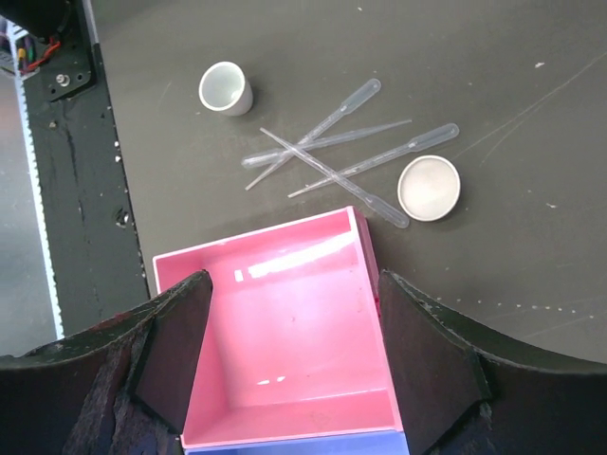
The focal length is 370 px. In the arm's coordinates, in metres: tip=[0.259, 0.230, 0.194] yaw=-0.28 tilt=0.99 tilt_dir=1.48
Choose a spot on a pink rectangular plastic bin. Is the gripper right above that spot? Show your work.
Pink rectangular plastic bin: pixel (294, 362)
Going straight down, the gripper lands at: (351, 272)
Error right in the image ≈ -0.052 m
Error up in the image ≈ -0.081 m
Image right, in the arm's axes = (cos(yaw), sin(yaw)) = (cos(-0.28), sin(-0.28)) = (0.961, -0.276)
Image up, in the arm's axes = (-sin(yaw), cos(yaw)) = (0.276, 0.961)
Move = error right × image right + error up × image up = -0.052 × (0.961, -0.276) + (-0.081) × (0.276, 0.961) = (-0.072, -0.063) m
Goal = tip + move = (0.259, 0.230) + (-0.072, -0.063) = (0.187, 0.167) m
Distance to move = √((-0.072)² + (-0.063)²) = 0.096 m
Lined up (within 0.02 m)? 0.096 ≥ 0.02, so no
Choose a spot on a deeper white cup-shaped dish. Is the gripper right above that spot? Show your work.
Deeper white cup-shaped dish: pixel (224, 89)
Going straight down, the gripper lands at: (351, 272)
Error right in the image ≈ -0.118 m
Error up in the image ≈ 0.171 m
Image right, in the arm's axes = (cos(yaw), sin(yaw)) = (cos(-0.28), sin(-0.28)) = (0.961, -0.276)
Image up, in the arm's axes = (-sin(yaw), cos(yaw)) = (0.276, 0.961)
Move = error right × image right + error up × image up = -0.118 × (0.961, -0.276) + 0.171 × (0.276, 0.961) = (-0.066, 0.197) m
Goal = tip + move = (0.259, 0.230) + (-0.066, 0.197) = (0.193, 0.427) m
Distance to move = √((-0.066)² + 0.197²) = 0.208 m
Lined up (within 0.02 m)? 0.208 ≥ 0.02, so no
